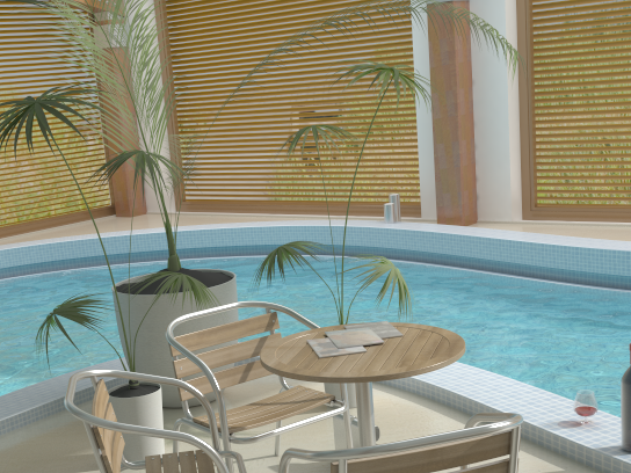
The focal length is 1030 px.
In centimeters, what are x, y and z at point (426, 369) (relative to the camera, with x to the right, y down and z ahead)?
(35, 42, 325)

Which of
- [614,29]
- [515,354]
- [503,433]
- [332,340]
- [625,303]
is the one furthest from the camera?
[614,29]

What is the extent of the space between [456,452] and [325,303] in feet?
19.8

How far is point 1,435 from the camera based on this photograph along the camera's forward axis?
508 cm

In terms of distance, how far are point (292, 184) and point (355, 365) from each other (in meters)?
9.54

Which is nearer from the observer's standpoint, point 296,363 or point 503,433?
point 503,433

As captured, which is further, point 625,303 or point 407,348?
point 625,303

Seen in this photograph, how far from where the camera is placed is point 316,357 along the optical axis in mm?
3453

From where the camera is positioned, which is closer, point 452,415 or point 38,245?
point 452,415

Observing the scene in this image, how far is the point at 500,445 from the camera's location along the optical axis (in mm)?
2763

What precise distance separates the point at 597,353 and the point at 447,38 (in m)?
4.50

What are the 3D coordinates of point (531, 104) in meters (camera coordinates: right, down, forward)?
(2.12, -1.28, 10.45)

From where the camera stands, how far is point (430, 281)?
30.5 feet

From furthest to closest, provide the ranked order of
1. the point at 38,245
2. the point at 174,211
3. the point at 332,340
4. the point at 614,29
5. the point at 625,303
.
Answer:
the point at 174,211 → the point at 38,245 → the point at 614,29 → the point at 625,303 → the point at 332,340

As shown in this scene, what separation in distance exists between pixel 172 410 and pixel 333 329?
5.80 feet

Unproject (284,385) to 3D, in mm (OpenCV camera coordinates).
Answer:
(-131, 637, 4366)

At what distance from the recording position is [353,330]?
3.74m

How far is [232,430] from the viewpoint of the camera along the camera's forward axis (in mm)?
3836

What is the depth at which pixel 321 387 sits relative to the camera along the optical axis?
18.1ft

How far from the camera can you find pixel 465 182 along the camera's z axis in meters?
10.5

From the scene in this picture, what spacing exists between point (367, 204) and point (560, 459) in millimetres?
7714

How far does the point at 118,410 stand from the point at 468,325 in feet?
12.2

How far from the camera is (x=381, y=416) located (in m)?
4.98
